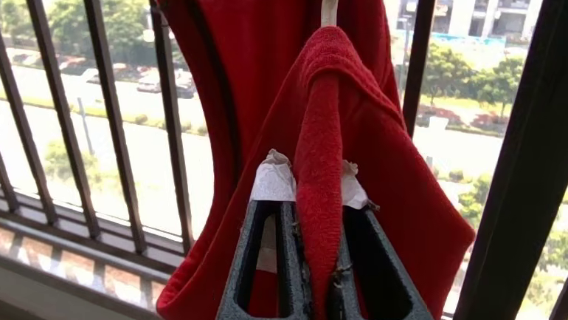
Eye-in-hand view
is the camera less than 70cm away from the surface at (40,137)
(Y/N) N
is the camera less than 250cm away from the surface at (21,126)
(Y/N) Y
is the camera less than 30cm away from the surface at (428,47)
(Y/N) N
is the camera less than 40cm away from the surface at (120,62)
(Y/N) N
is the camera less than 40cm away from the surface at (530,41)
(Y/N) N
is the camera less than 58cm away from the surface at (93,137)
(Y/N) N
